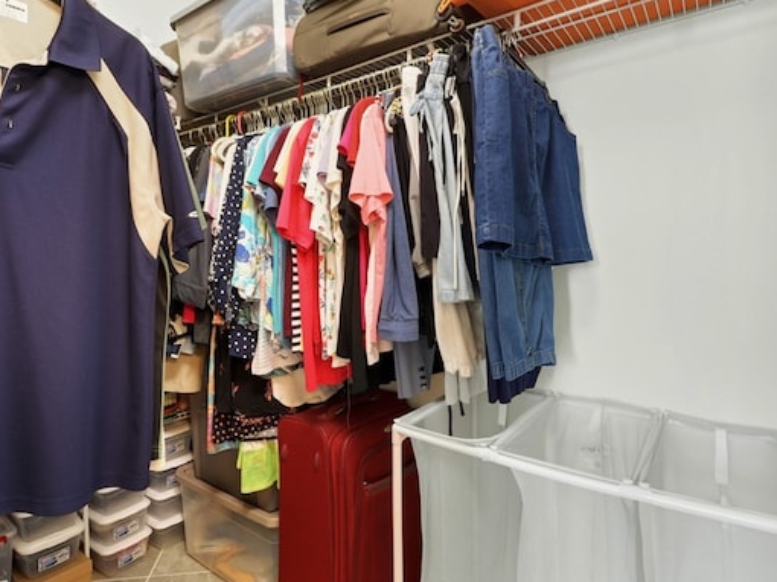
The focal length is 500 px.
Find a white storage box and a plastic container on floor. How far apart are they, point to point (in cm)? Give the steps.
White storage box: pixel (241, 40), depth: about 144.9 cm
Plastic container on floor: pixel (47, 549), depth: about 136.7 cm
Difference across the image: about 152.7 cm
Depth difference = 144.9 - 136.7 = 8.2 cm
Total distance = sqrt(difference across the image^2 + depth difference^2) = sqrt(152.7^2 + 8.2^2) = 152.9 cm
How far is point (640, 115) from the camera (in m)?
1.219
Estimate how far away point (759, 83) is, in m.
1.095
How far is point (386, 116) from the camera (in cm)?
114.3
